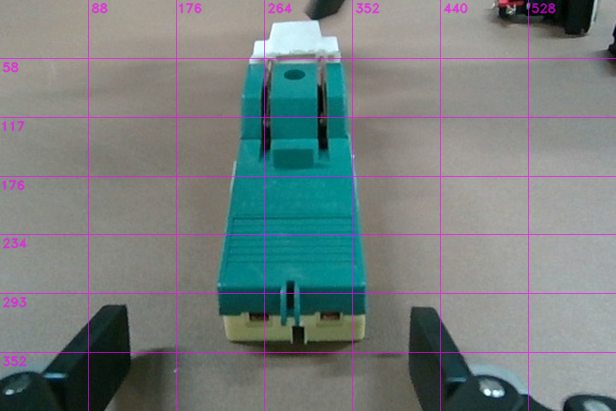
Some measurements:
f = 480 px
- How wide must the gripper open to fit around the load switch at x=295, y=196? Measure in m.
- about 0.042 m
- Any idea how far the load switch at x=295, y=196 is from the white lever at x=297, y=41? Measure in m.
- about 0.084 m
